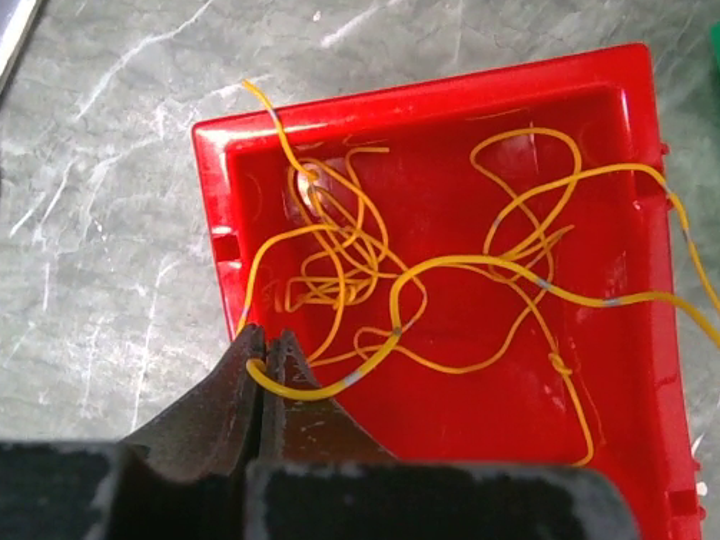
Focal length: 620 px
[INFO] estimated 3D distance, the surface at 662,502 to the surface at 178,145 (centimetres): 20.2
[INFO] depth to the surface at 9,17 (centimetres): 22.7
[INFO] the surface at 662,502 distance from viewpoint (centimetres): 18.0
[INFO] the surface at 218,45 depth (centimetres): 23.4
